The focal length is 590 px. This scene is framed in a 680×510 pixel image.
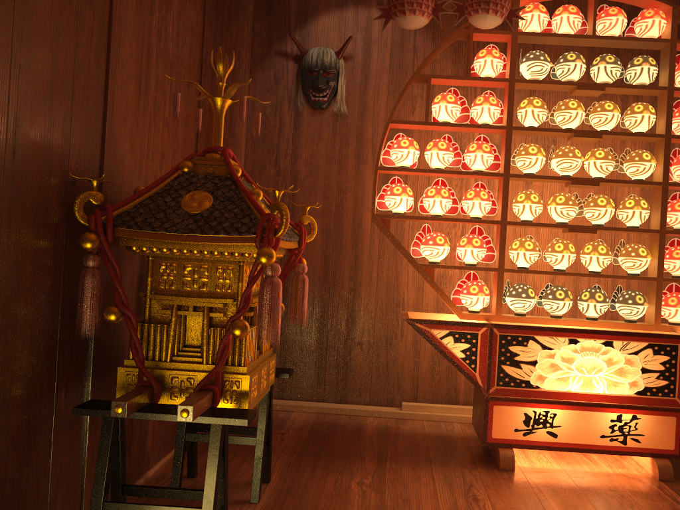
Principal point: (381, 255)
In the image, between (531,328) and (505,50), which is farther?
(505,50)

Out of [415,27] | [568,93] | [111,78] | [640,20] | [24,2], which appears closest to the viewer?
[24,2]

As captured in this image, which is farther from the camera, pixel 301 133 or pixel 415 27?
pixel 301 133

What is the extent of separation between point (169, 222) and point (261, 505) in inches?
41.5

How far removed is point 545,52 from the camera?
3.34 metres

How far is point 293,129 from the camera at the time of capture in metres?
3.37

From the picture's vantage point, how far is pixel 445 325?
2599 mm

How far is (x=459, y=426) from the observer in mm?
3148

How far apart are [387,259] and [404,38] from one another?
1265 mm

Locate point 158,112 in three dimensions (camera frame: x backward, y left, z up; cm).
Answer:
(-214, 81, 52)

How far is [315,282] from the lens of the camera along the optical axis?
3.37 metres

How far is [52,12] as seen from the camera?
4.83 ft

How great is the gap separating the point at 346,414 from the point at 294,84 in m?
1.89

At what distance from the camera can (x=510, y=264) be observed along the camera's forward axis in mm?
3343

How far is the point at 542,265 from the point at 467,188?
0.61 metres

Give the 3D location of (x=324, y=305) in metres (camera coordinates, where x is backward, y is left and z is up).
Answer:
(-3.37, 0.33, -0.29)

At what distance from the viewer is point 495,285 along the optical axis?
2773 mm

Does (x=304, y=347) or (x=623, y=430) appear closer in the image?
(x=623, y=430)

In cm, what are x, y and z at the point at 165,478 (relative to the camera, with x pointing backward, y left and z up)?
(-223, 82, -85)

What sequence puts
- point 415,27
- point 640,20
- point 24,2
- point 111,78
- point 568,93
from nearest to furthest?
point 24,2
point 111,78
point 415,27
point 640,20
point 568,93

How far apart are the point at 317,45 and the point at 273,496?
2423 millimetres

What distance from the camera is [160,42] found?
2124mm

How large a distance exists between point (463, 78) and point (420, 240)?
781 millimetres
